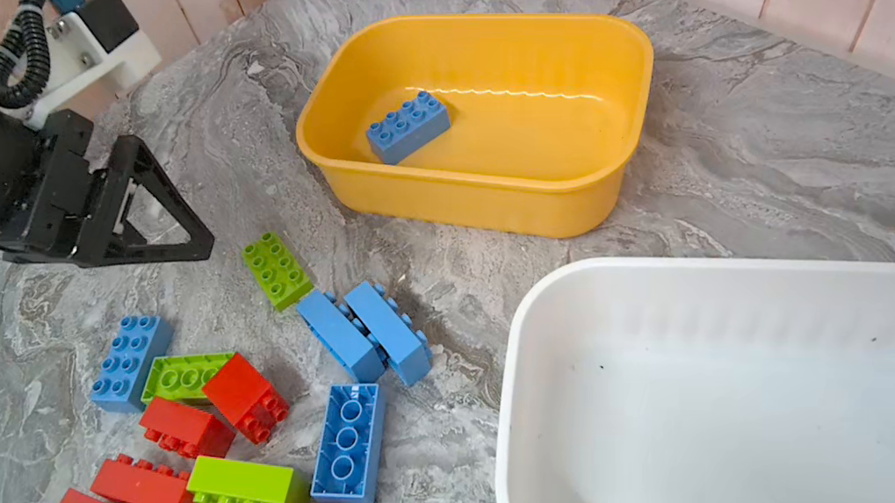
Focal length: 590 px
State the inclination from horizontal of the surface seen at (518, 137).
Approx. 1 deg.
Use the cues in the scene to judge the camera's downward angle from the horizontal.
Approx. 51 deg.
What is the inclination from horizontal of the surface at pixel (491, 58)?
Approx. 81 deg.
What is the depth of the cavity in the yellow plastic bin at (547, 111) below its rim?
Approx. 0.06 metres.
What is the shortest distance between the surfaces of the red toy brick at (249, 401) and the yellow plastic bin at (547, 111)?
Approx. 0.13 metres.
